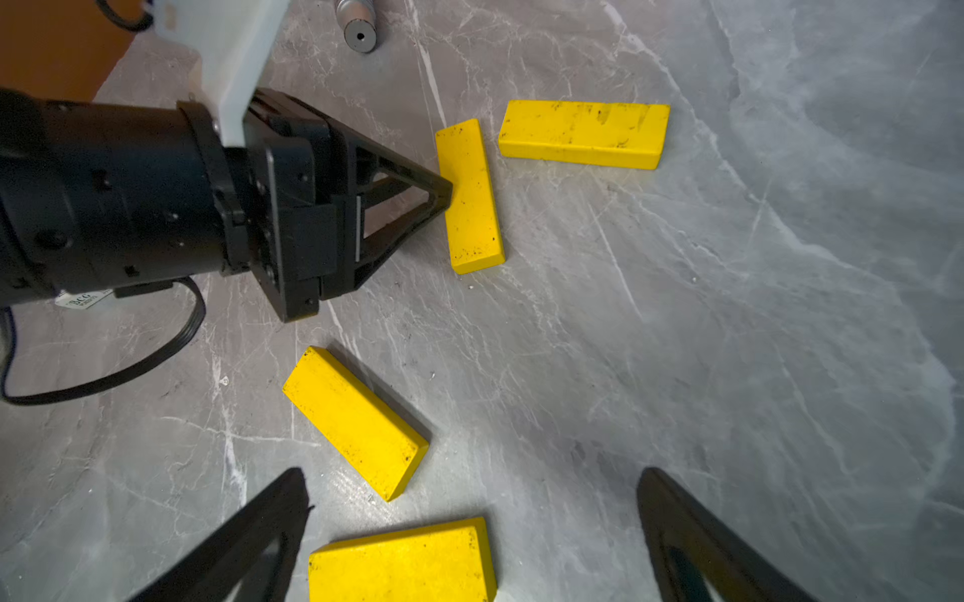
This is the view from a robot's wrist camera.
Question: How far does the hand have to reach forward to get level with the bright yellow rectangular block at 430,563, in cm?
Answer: 2.5 centimeters.

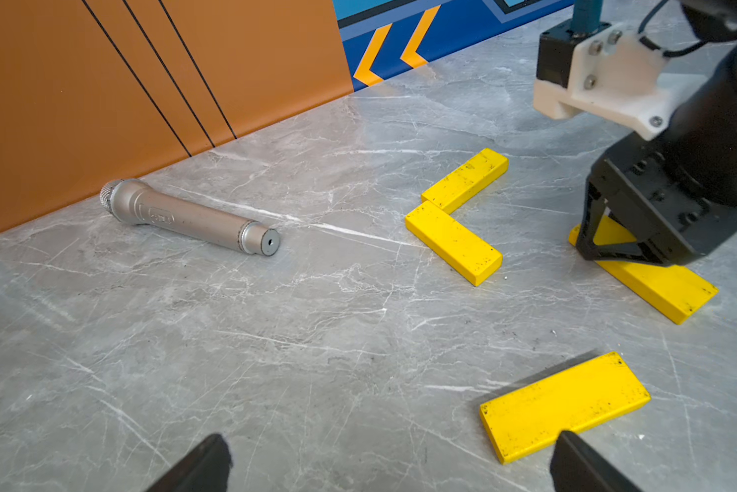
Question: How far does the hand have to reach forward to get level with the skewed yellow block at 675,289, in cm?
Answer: 12.9 centimeters.

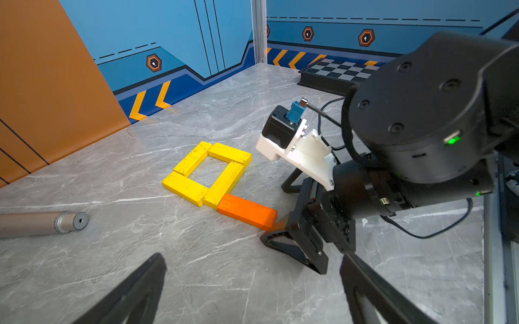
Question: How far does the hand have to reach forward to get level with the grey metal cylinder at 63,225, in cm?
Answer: 13.8 centimeters.

